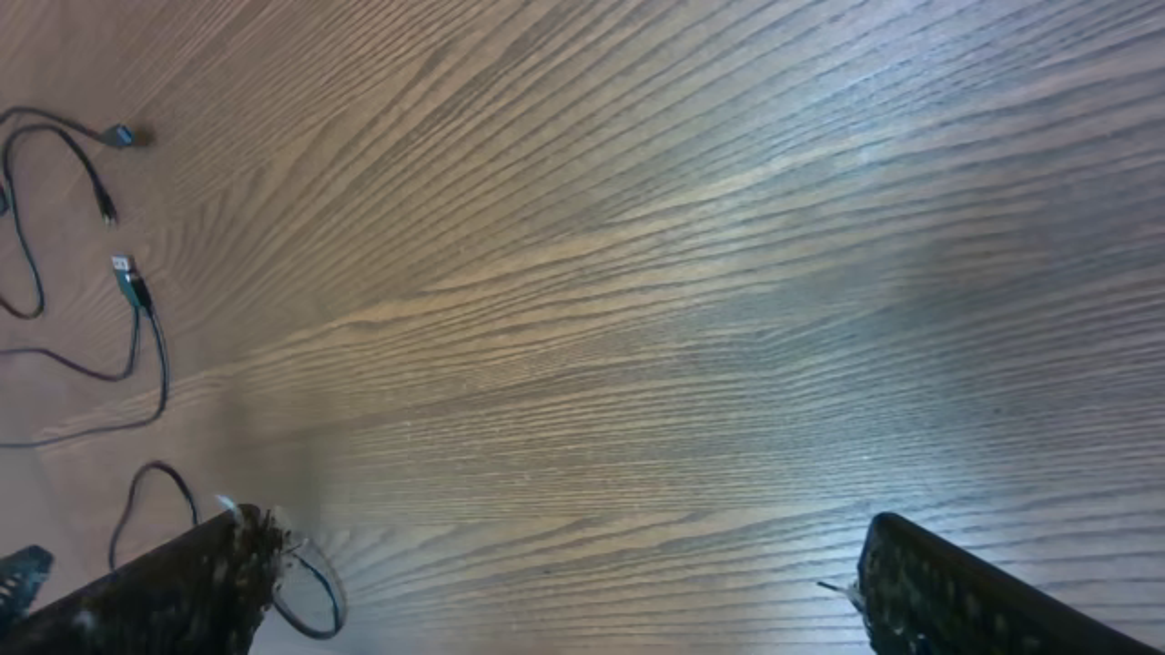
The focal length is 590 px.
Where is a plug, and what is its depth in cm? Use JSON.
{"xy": [131, 284], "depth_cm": 53.1}
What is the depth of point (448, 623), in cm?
45.3
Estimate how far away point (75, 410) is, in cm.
68.2
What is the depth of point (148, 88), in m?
0.456
